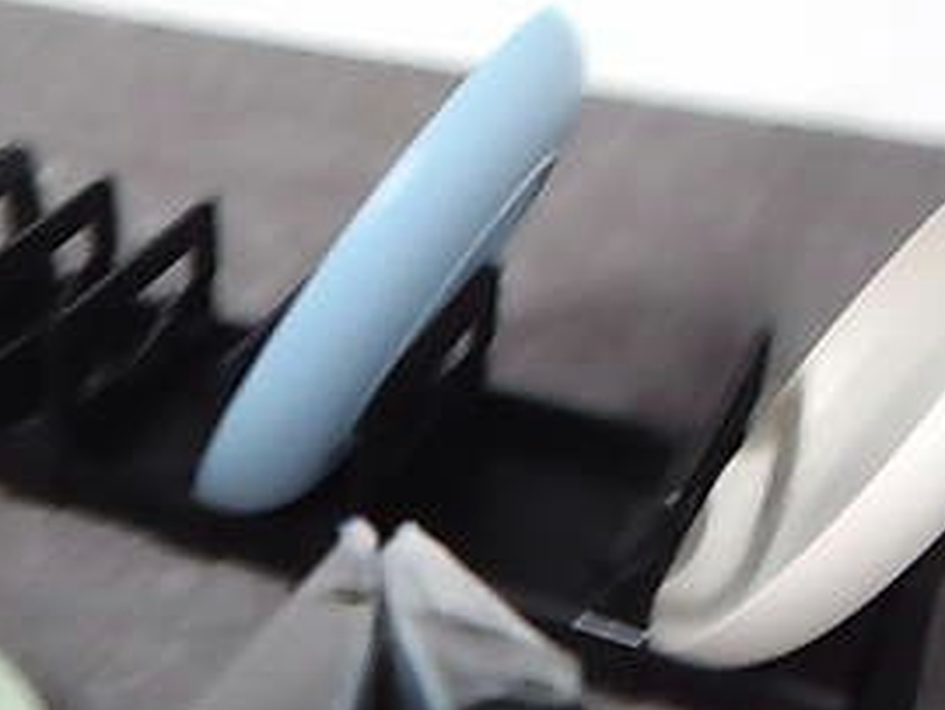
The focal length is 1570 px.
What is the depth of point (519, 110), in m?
0.446
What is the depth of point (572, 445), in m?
0.578
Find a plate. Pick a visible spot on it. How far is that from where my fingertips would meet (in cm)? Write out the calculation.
Where the fingertips would meet: pixel (383, 579), depth ≈ 13.4 cm
Plate: pixel (463, 183), depth ≈ 43.2 cm
Forward = object depth - fingertip depth = 43.2 - 13.4 = 29.8 cm
Right of the fingertips ≈ 2.2 cm
Down from the fingertips ≈ -5.1 cm
Total distance = √(forward² + right² + down²) = √(29.8² + 2.2² + (-5.1)²) = 30.3 cm
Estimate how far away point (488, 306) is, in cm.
56.9
